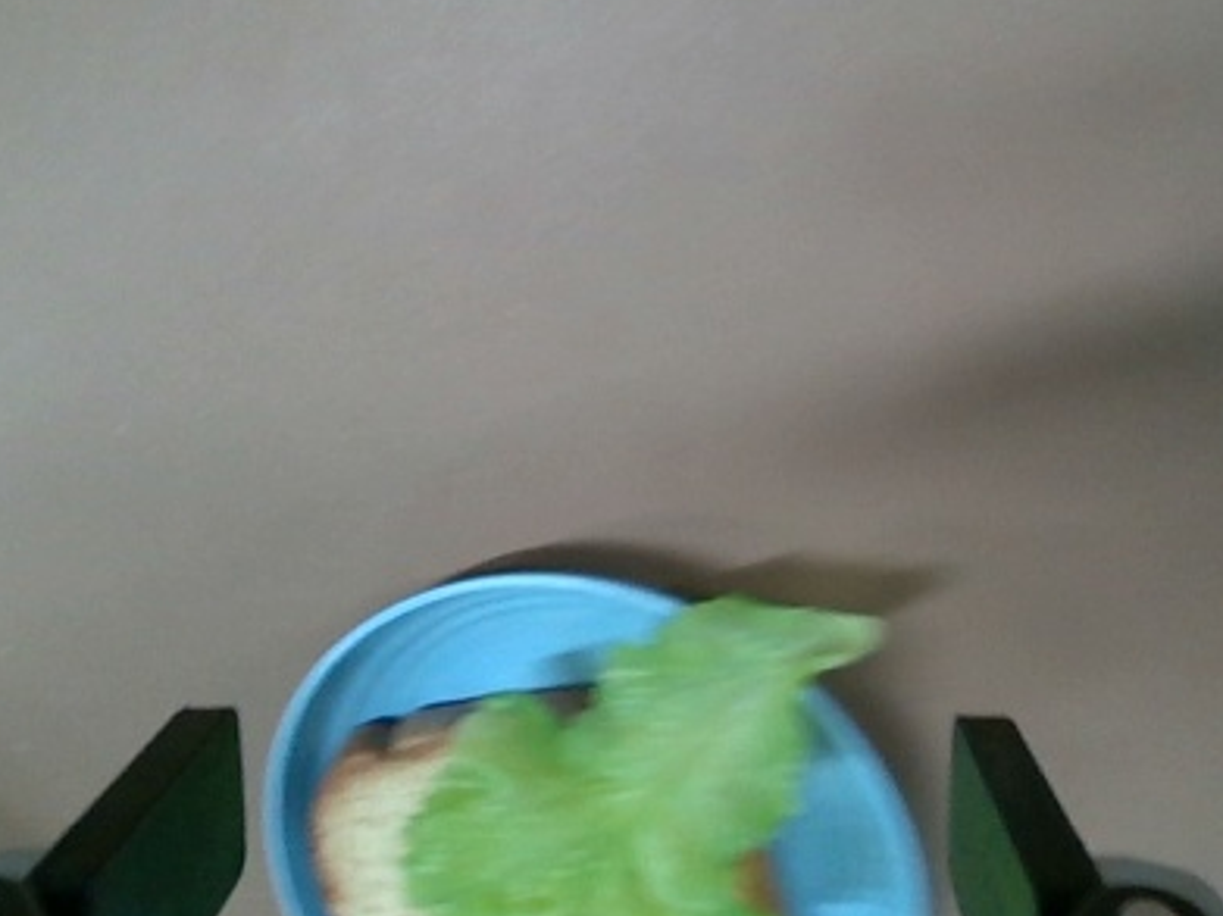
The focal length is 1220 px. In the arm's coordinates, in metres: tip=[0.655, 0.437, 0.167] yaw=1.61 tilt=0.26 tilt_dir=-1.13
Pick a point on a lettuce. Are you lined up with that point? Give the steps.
Lettuce: at (605, 845)
Going straight down, the gripper lands at: (795, 393)
Offset right in the image ≈ -0.046 m
Offset up in the image ≈ -0.119 m
Image right, in the arm's axes = (cos(yaw), sin(yaw)) = (cos(1.61), sin(1.61)) = (-0.039, 0.999)
Image up, in the arm's axes = (-sin(yaw), cos(yaw)) = (-0.999, -0.039)
Move = offset right · image right + offset up · image up = -0.046 · (-0.039, 0.999) + (-0.119) · (-0.999, -0.039) = (0.121, -0.041) m
New position = tip + move = (0.655, 0.437) + (0.121, -0.041) = (0.776, 0.396) m
Length of the move = √(0.121² + (-0.041)²) = 0.128 m
Lined up (within 0.02 m)? 0.128 ≥ 0.02, so no
